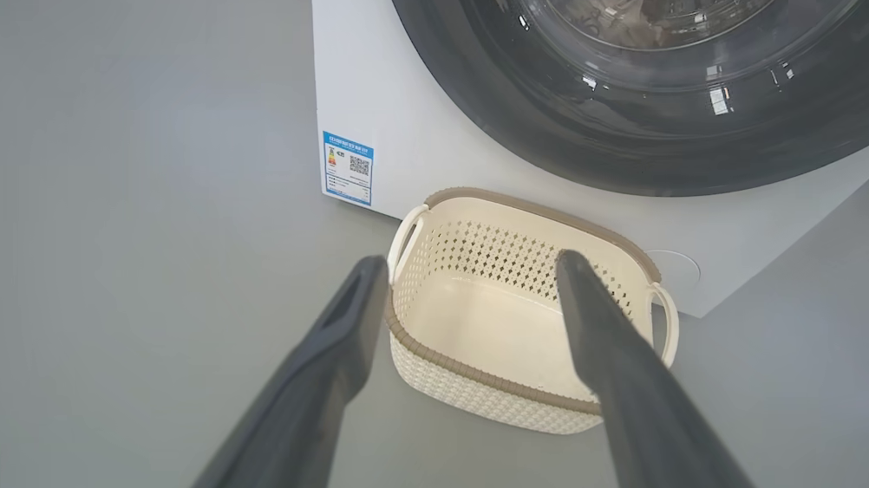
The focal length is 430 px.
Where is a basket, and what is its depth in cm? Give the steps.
Location: (480, 353)
Endpoints: (496, 419), (560, 212)
Size in pixels = √((560 − 496)² + (419 − 212)²) = 217 px
Physical size ≈ 23.0 cm
Depth = focal length × physical size / size in pixels = 430 × 23.0 / 217 = 45.6 cm
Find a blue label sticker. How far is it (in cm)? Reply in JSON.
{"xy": [349, 158], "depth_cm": 52.2}
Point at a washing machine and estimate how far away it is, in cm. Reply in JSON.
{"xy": [654, 58], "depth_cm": 39.6}
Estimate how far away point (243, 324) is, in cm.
44.8
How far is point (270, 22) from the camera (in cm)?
89.9
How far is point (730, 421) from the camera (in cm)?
50.5
